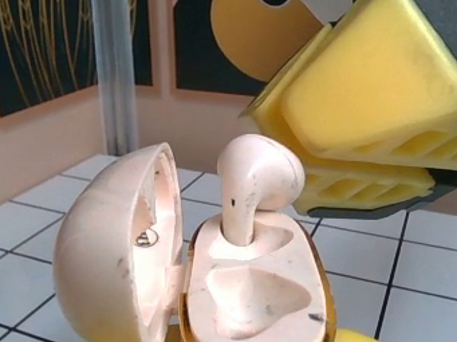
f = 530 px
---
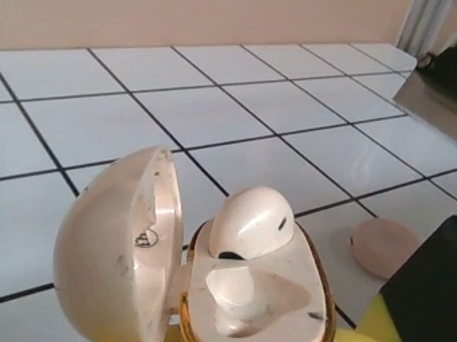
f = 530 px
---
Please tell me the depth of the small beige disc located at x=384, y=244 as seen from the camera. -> 36.7 centimetres.
